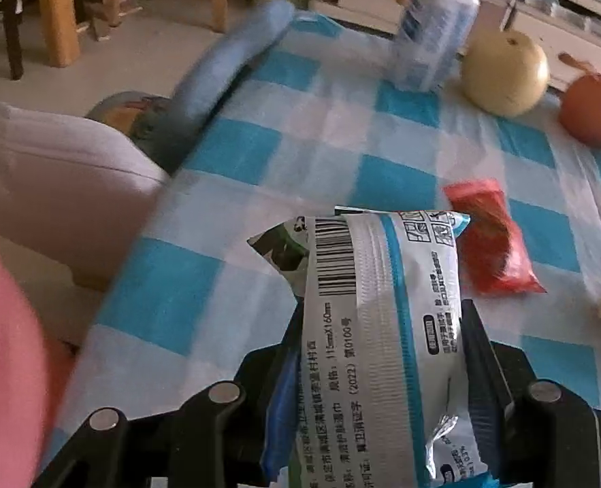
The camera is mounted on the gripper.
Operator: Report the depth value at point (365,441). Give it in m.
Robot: 0.091
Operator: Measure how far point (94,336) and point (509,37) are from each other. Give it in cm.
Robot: 37.4
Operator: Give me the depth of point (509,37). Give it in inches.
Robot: 11.6
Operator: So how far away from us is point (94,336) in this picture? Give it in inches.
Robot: 7.2
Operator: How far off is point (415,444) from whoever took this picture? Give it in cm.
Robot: 8.9
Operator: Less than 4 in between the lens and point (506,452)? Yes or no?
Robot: yes
